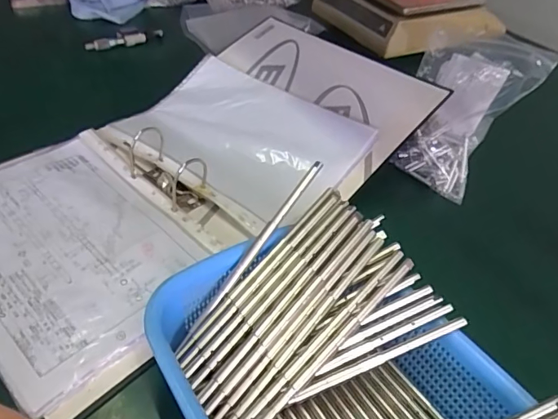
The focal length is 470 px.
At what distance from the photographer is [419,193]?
629 mm

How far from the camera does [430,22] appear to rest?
83.3 cm

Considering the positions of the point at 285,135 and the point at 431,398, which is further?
the point at 285,135

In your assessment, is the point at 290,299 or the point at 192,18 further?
the point at 192,18

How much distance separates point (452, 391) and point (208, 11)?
75.9 centimetres

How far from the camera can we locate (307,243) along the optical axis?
42.6 cm

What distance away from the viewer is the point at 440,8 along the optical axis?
0.84 metres

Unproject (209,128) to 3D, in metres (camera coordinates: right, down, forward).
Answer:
(-0.098, -0.112, 0.641)

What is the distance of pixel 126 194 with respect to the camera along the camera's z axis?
1.751ft

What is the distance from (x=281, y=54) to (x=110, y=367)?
52.5 centimetres

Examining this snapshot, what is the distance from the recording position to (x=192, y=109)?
65.9cm

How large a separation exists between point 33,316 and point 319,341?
250 mm

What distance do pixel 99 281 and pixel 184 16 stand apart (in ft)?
2.03

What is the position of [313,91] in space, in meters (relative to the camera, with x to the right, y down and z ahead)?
(0.049, -0.172, 0.687)

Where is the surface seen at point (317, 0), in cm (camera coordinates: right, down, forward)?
(8.0, -44.2, 98.5)

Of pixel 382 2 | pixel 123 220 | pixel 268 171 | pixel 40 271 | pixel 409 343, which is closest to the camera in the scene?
pixel 409 343

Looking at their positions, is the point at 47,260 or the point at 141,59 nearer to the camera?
the point at 47,260

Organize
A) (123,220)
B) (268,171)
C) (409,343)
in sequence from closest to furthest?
(409,343), (123,220), (268,171)

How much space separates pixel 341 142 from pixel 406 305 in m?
0.27

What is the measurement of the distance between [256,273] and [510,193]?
0.68 metres

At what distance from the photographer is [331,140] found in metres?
0.61

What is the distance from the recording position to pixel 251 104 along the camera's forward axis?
66.4cm

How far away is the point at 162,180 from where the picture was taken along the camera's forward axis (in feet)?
1.81
